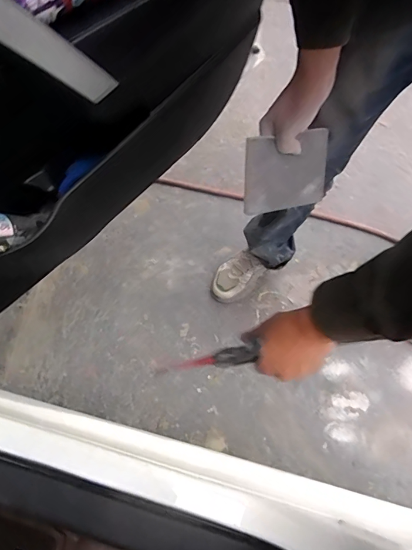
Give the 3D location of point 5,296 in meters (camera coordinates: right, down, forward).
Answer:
(-0.335, 0.036, 0.660)

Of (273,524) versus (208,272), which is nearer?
(273,524)

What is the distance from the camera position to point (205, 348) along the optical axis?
3.420 ft

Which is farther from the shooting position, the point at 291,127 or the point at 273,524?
the point at 273,524

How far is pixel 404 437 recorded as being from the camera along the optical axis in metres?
0.97

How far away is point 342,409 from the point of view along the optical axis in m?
0.99

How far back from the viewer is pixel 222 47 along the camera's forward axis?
0.63 meters

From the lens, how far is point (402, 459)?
947 millimetres

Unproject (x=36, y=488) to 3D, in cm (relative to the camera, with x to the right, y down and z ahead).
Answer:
(-26.7, 33.6, 62.4)

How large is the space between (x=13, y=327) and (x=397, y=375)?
3.295 feet

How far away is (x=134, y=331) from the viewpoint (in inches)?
42.09

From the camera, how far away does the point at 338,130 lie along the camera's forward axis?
0.58m

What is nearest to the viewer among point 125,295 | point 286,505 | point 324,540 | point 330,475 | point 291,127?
point 291,127

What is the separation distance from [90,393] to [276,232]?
0.62 metres

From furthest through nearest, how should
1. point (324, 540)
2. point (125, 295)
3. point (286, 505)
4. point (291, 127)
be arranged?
point (125, 295) > point (286, 505) > point (324, 540) > point (291, 127)

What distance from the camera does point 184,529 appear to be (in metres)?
0.59

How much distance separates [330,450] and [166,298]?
567 millimetres

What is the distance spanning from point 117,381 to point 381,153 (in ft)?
3.36

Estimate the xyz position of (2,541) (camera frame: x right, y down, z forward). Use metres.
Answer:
(-0.343, 0.447, 0.664)

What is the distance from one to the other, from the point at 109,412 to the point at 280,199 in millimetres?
735

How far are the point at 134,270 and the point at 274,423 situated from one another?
557 millimetres

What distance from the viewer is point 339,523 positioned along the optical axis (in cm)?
58.9

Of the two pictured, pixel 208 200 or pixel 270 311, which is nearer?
pixel 270 311
